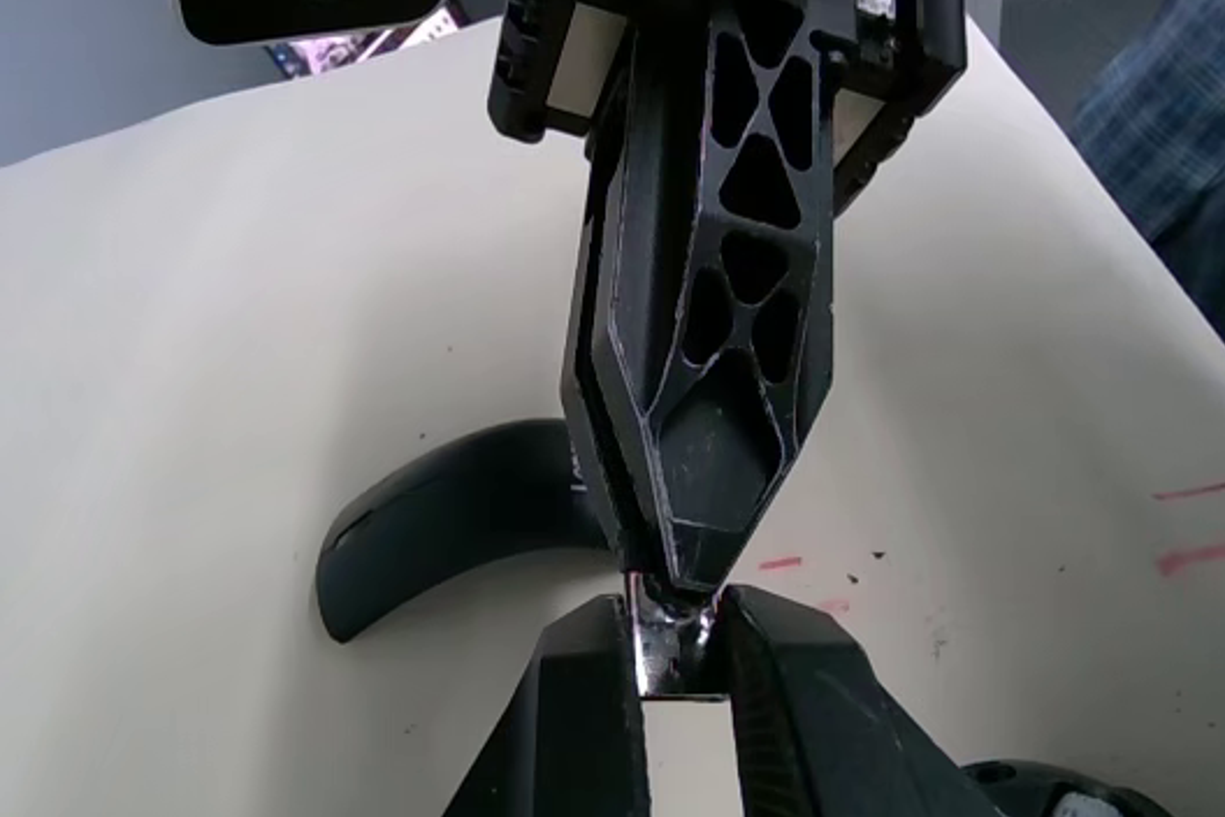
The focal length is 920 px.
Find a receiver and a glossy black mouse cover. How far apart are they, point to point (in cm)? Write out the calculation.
Receiver: at (673, 653), depth: about 9.7 cm
Glossy black mouse cover: at (446, 523), depth: about 25.0 cm
Gap across the image: about 5.0 cm
Depth gap = 25.0 - 9.7 = 15.3 cm
Total distance = sqrt(gap across the image^2 + depth gap^2) = sqrt(5.0^2 + 15.3^2) = 16.1 cm
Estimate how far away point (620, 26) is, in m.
0.125
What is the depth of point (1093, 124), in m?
0.686
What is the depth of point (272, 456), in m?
0.344
